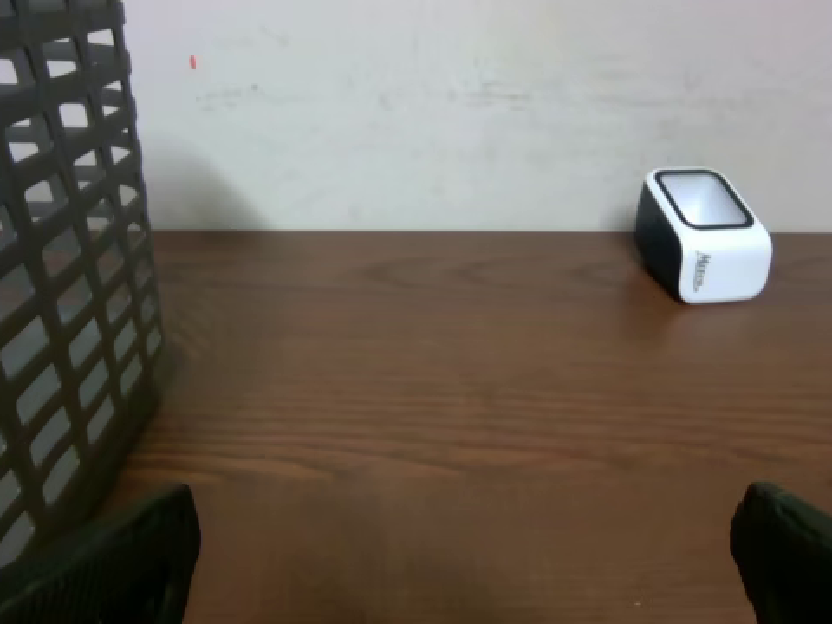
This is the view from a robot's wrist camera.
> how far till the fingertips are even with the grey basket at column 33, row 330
Estimated 0.128m.
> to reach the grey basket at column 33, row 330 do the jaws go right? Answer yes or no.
no
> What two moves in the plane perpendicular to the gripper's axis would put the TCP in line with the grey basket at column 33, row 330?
It's 0.174m to the left and 0.033m down in the gripper's frame.
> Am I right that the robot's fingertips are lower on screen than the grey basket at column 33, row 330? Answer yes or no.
Yes.
